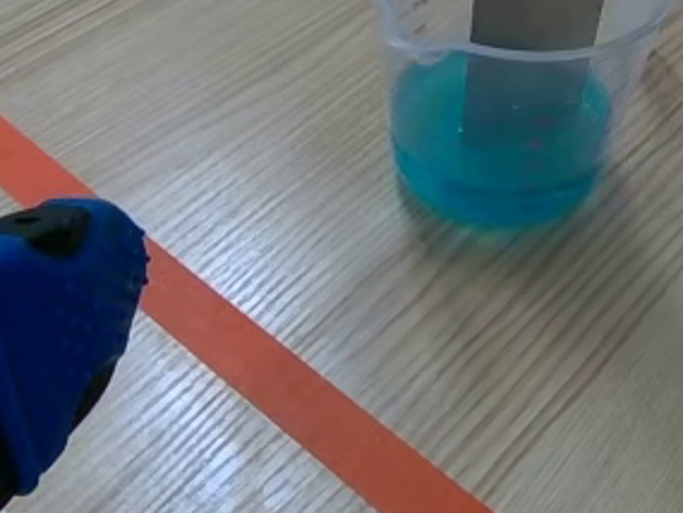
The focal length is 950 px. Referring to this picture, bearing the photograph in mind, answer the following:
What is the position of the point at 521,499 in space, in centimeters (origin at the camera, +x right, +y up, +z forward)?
(4.9, -6.6, 25.6)

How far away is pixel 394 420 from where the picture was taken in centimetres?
27.2

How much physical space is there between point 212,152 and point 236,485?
128 millimetres

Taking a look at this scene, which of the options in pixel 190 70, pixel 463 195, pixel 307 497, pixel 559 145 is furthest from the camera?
pixel 190 70

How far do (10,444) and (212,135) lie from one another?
260 mm

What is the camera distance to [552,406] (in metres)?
0.272

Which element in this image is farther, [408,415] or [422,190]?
[422,190]

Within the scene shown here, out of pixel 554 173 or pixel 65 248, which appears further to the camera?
pixel 554 173

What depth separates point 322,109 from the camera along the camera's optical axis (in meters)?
0.354

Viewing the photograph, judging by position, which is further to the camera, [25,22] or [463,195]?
[25,22]

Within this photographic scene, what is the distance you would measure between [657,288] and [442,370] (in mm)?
77

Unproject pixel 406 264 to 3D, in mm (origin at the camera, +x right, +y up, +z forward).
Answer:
(21, -3, 307)

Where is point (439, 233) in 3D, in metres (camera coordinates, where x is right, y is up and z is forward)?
(0.033, 0.008, 0.314)

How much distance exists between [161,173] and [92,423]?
0.319 ft

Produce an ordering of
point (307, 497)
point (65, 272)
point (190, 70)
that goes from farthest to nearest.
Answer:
point (190, 70)
point (307, 497)
point (65, 272)

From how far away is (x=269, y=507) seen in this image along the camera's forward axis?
25.8 centimetres

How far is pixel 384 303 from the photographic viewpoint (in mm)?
297

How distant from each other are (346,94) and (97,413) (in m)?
0.151

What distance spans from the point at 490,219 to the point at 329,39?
118 mm

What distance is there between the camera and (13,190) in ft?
1.099

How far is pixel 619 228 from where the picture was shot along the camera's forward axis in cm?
31.2

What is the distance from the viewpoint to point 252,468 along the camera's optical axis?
26.6cm

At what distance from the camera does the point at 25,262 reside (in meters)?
0.091
